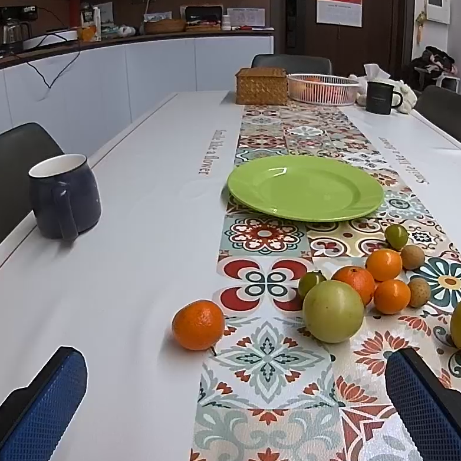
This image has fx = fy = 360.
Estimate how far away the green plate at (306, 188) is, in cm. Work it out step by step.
Physical size ≈ 21.6 cm
Opposite edges: (228, 178), (382, 197)
Size in pixels = √((382 − 228)² + (197 − 178)²) = 155 px
Distance from the camera = focal length × physical size / size in pixels = 360 × 21.6 / 155 = 50.2 cm
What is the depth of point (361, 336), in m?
0.285
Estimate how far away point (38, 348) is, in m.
0.274
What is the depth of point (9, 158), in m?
0.523
